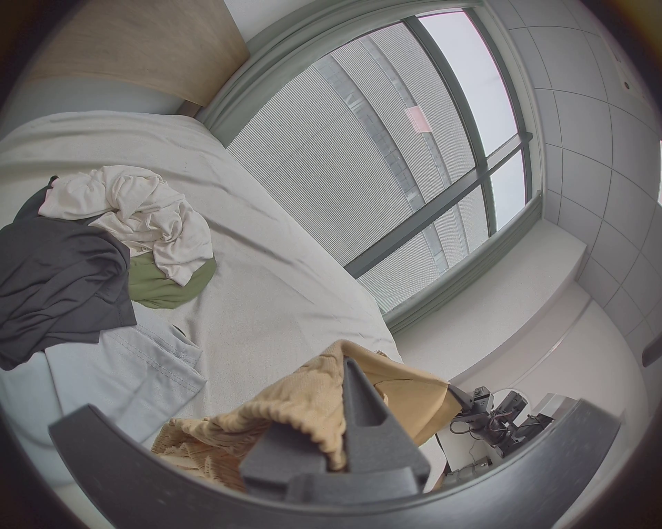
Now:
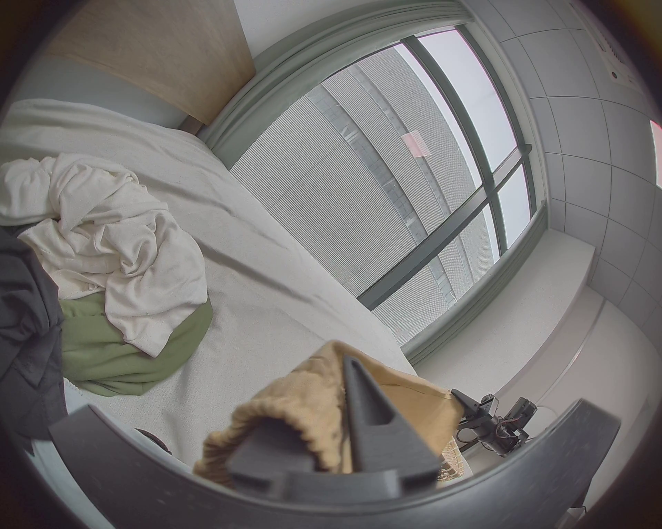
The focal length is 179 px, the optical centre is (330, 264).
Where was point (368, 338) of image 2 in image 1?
[347, 298]
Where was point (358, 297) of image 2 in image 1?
[345, 265]
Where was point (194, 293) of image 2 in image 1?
[205, 252]
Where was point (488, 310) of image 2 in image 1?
[475, 287]
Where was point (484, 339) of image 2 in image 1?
[468, 314]
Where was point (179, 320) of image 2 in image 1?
[196, 267]
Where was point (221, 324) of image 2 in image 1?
[221, 273]
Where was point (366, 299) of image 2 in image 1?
[354, 266]
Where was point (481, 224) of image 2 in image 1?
[475, 203]
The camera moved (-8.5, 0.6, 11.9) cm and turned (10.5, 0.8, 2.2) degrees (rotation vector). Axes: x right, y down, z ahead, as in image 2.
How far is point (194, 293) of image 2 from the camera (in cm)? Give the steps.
Match in image 1: (205, 252)
Lens distortion: too large to triangulate
Depth by eye ~ 18.7 cm
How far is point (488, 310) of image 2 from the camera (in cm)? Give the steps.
Match in image 1: (475, 287)
Lens distortion: too large to triangulate
Depth by eye ~ 152.6 cm
